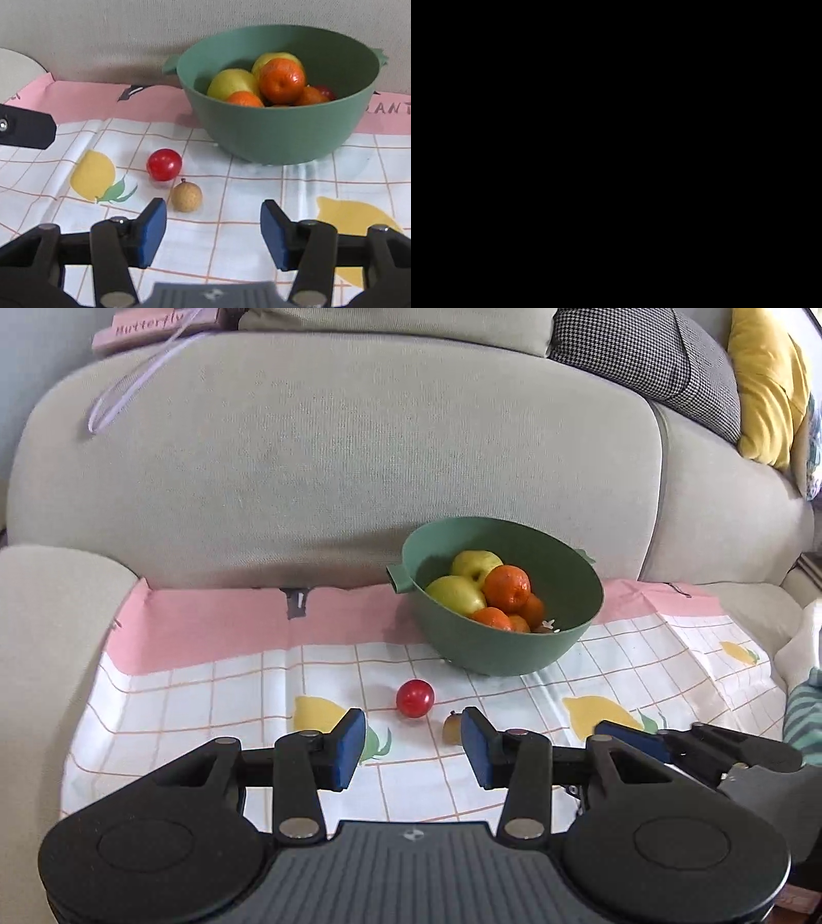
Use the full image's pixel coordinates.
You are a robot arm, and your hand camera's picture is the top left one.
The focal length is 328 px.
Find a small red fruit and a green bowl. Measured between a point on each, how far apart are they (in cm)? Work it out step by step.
Small red fruit: at (164, 164), depth ≈ 28.8 cm
Green bowl: at (276, 135), depth ≈ 24.9 cm
Offset in the image plane ≈ 9.5 cm
Depth offset = 28.8 - 24.9 = 3.9 cm
Straight-line distance = sqrt(offset in the image plane^2 + depth offset^2) = sqrt(9.5^2 + 3.9^2) = 10.3 cm
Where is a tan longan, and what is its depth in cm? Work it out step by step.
Position in the image: (186, 196)
Edge pixels: (169, 194), (202, 200)
Span in pixels = sqrt((202 - 169)^2 + (200 - 194)^2) = 34 px
Actual span ≈ 2.8 cm
Depth = focal length * actual span / span in pixels = 328 * 2.8 / 34 = 27.0 cm
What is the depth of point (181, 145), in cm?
33.4
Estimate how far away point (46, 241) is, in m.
0.076
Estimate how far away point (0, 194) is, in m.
0.288
